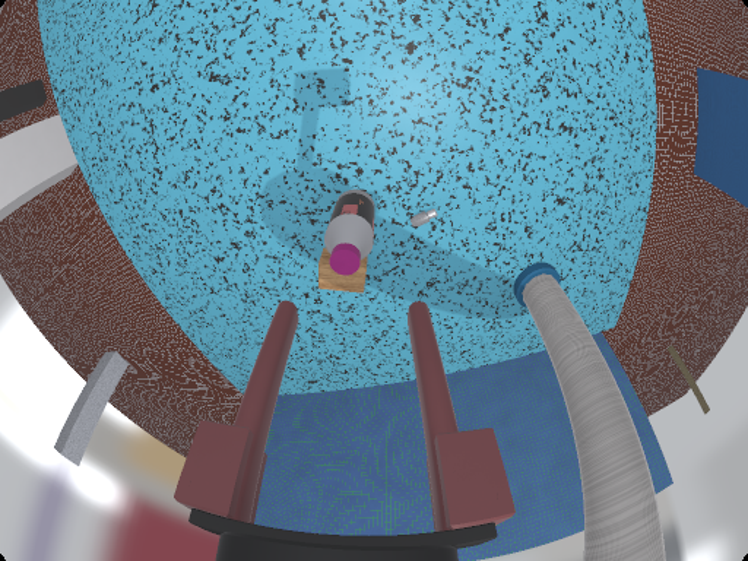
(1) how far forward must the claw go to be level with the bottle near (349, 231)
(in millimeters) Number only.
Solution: 139
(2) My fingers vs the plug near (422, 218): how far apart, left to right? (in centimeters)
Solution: right by 8.2
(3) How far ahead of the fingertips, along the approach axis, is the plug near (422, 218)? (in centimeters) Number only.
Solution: 23.4
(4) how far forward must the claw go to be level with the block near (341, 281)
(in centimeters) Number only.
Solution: 21.3
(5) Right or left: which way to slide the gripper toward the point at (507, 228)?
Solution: right
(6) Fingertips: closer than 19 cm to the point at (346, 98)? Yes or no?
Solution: no
